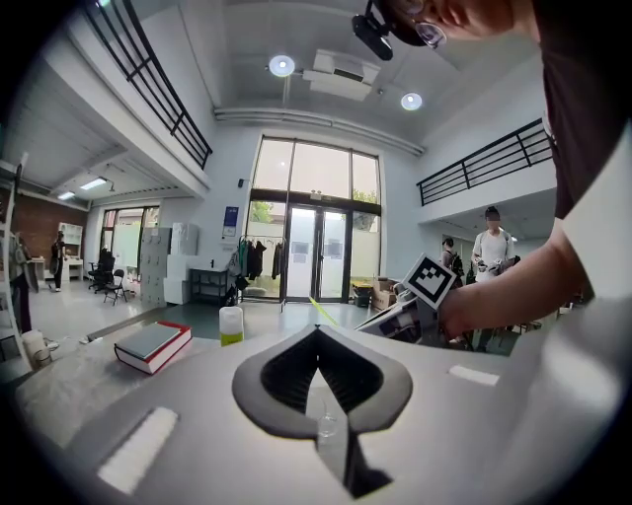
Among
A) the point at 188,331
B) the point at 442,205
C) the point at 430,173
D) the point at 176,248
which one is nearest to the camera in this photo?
the point at 188,331

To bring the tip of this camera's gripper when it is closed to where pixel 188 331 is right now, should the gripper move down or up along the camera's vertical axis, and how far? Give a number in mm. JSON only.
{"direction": "down", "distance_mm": 275}

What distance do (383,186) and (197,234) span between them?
16.079ft

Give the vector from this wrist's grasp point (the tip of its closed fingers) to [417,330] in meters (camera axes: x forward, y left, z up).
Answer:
(0.088, -0.157, -0.076)

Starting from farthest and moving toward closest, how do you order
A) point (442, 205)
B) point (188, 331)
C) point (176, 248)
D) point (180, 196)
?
point (442, 205) > point (180, 196) > point (176, 248) > point (188, 331)

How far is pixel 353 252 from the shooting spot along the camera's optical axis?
383.2 cm

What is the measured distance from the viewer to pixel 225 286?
284.7 centimetres

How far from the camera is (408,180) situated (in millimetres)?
3924

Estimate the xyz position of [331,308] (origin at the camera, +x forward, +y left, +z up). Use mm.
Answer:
(3318, -375, -1317)

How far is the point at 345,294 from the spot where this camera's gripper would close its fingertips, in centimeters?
386.2

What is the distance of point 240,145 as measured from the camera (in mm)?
3107

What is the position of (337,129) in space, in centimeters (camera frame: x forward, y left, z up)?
(346.1, -61.7, 340.2)

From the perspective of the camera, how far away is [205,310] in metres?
2.35

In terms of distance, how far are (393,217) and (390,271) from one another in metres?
1.48

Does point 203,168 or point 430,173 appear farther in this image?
point 430,173

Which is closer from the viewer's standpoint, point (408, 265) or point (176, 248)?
point (176, 248)

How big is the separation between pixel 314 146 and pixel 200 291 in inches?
186.24

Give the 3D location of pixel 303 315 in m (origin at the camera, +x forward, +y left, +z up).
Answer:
(2.813, 0.225, -1.262)

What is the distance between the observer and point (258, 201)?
11.238 ft

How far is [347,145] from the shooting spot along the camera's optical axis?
3.77 m

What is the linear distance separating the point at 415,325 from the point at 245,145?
14.798ft

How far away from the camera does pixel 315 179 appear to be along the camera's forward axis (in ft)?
12.20

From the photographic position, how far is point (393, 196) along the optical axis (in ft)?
12.49

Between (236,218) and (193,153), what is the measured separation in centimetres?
182.2

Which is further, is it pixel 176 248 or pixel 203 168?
pixel 203 168

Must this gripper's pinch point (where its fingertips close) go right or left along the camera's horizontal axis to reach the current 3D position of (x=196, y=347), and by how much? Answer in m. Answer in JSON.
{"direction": "left", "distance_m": 0.466}

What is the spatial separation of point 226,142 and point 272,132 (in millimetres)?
1243
